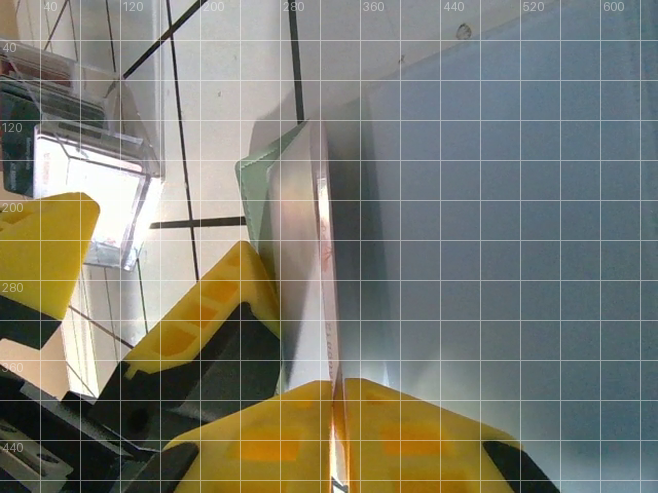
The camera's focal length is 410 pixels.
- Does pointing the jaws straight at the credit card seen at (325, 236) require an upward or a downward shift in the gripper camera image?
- Up, in its own frame.
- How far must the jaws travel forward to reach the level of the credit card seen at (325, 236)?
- Roughly 34 mm ahead of the tips.
